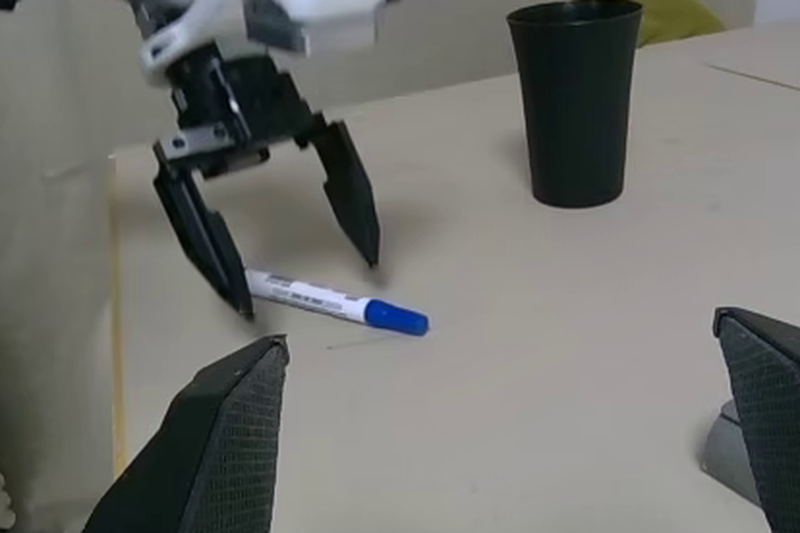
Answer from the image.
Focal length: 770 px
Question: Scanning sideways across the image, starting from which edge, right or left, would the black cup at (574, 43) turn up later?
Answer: left

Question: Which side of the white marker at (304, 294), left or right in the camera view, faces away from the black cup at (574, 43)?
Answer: left

